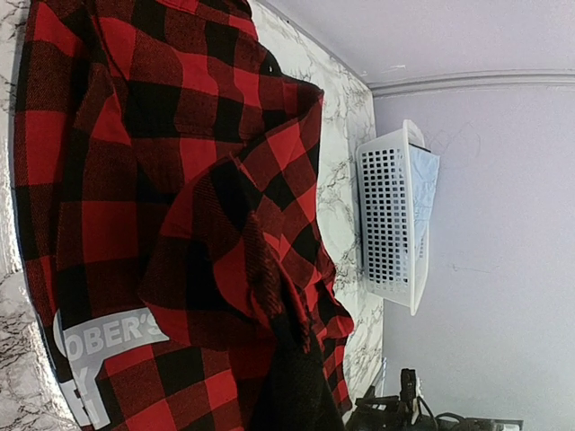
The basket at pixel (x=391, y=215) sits 49.3 centimetres from the camera.
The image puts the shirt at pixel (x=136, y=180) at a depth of 17.0 centimetres.
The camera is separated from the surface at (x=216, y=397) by 22.0 centimetres.
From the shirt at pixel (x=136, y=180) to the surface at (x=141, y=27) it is 10.3 centimetres.
